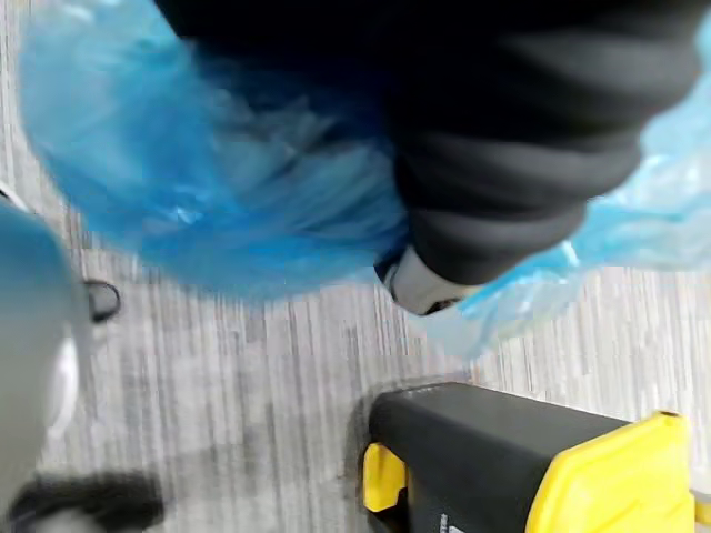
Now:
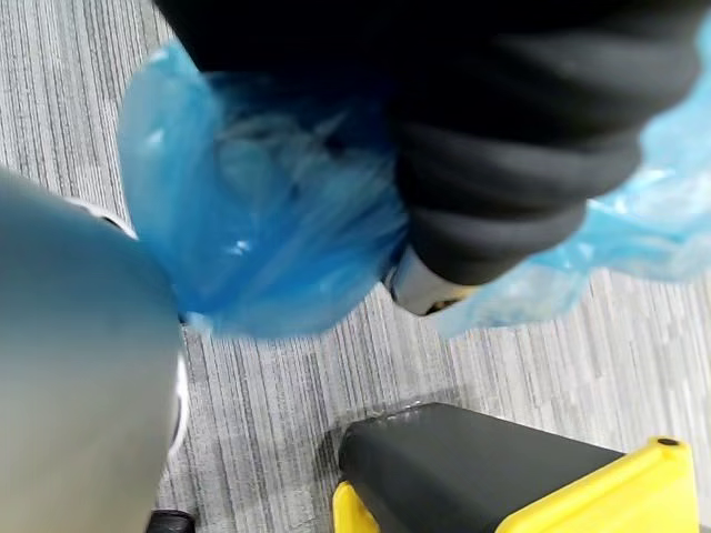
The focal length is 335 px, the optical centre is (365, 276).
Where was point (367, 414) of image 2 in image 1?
[395, 386]
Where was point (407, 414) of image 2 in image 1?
[429, 389]
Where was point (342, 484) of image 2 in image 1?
[373, 444]
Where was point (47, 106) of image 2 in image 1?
hidden
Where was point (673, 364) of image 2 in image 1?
[647, 368]
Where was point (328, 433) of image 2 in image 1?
[360, 399]
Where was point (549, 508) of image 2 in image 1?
[587, 449]
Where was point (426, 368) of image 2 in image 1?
[445, 350]
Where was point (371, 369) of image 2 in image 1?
[400, 347]
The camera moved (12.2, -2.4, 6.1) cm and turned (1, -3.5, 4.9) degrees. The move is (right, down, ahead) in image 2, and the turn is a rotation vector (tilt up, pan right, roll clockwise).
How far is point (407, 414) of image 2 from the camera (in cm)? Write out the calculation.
In image 1: (429, 389)
Lens distortion: small
Without the rotation = (429, 389) rotated by (-1, 3.5, -4.9) degrees = (461, 390)
Disparity in x = 461 - 407 = 54 px
Pixels from centre = 461 - 365 = 96 px
Depth = (focal length · move right - pixels from centre · move ahead) / disparity = (335 · 12.2 - 96 · 6.1) / 54 = (4087 - 585.6) / 54 = 3501.4 / 54 = 64.8 cm
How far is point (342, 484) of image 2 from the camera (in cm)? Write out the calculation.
In image 1: (373, 444)
Lens distortion: small
Without the rotation = (373, 444) rotated by (-1, 3.5, -4.9) degrees = (408, 450)
Disparity in x = 408 - 342 = 66 px
Pixels from centre = 408 - 365 = 43 px
Depth = (focal length · move right - pixels from centre · move ahead) / disparity = (335 · 12.2 - 43 · 6.1) / 66 = (4087 - 262.3) / 66 = 3824.7 / 66 = 57.9 cm
